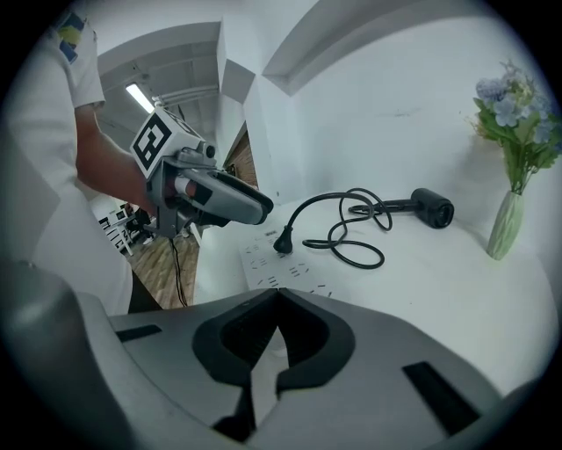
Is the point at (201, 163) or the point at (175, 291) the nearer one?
the point at (201, 163)
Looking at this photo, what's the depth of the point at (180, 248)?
80.7 inches
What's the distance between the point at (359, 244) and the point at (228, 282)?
9.5 inches
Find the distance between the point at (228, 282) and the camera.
7.9 inches
